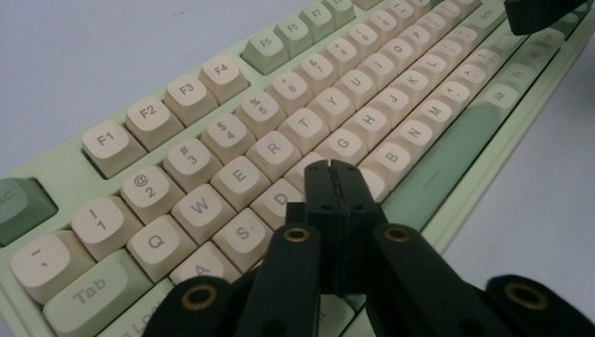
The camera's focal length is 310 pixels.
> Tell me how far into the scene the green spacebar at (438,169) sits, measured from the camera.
About 13.1 cm.
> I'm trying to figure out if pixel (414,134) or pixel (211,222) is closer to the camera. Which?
Pixel (211,222).
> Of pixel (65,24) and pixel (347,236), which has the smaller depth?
Pixel (347,236).
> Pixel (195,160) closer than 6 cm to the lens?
No.
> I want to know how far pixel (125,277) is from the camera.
About 9.9 cm.
